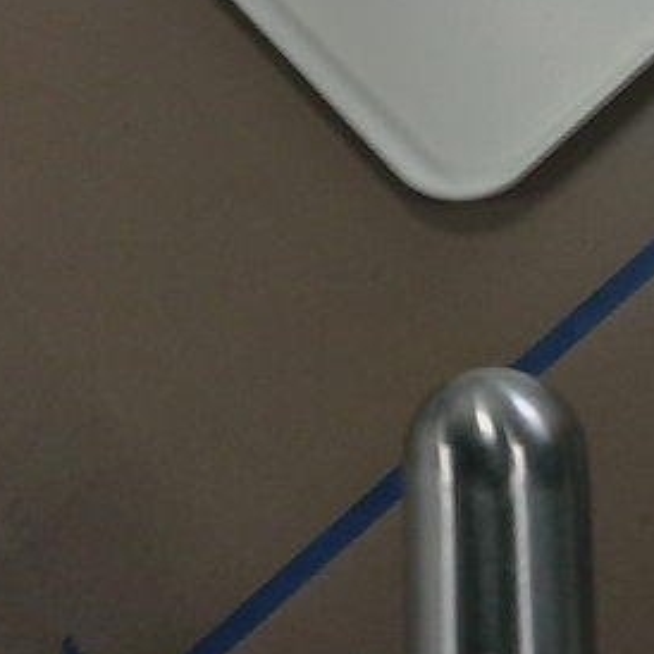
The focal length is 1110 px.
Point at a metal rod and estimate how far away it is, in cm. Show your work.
Position in the image: (497, 476)
Opposite edges: (409, 562), (591, 559)
Apparent span = √((591 − 409)² + (562 − 559)²) = 182 px
True span ≈ 2.2 cm
Distance = focal length × true span ÷ apparent span = 1110 × 2.2 ÷ 182 = 13.4 cm
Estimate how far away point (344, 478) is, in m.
0.412
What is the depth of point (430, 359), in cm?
41.8
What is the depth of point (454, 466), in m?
0.134
